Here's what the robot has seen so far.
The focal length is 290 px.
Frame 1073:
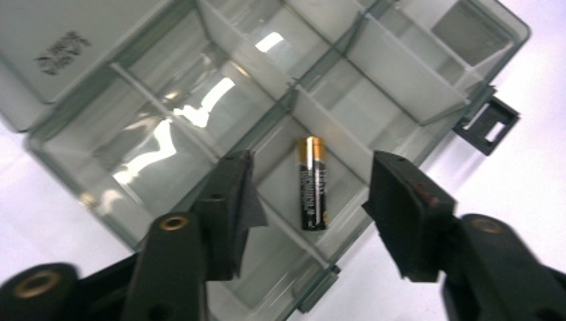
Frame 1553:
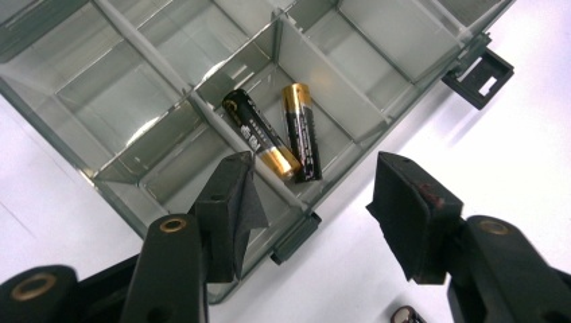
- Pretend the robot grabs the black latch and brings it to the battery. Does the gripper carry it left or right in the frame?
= left
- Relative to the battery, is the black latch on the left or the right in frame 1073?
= right
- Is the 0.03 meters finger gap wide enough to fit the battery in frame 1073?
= Yes.
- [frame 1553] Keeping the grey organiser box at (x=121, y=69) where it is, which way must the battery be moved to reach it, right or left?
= left
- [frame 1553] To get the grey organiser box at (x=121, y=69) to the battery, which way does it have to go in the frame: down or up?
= down
